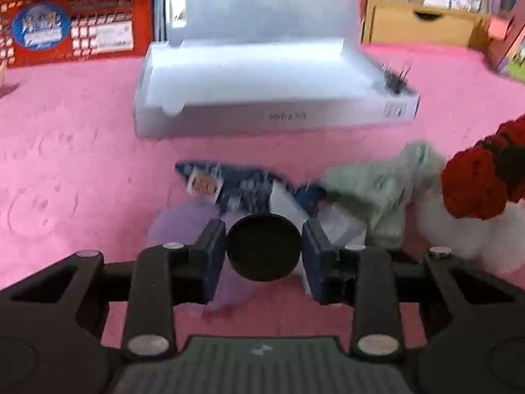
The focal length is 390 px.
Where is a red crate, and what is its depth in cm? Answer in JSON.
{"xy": [57, 25], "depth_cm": 53.5}
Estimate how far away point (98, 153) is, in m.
0.34
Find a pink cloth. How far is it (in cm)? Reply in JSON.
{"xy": [45, 165], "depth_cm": 31.6}
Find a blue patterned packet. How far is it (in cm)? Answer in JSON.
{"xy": [234, 184], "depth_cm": 23.3}
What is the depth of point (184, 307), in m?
0.20
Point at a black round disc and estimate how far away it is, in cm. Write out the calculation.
Pixel: (263, 247)
Endpoints: (263, 213), (263, 282)
Size in the image = 282 - 213 = 69 px
True size ≈ 2.7 cm
Distance = focal length × true size / size in the image = 390 × 2.7 / 69 = 15.3 cm
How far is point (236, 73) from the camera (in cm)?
51.4
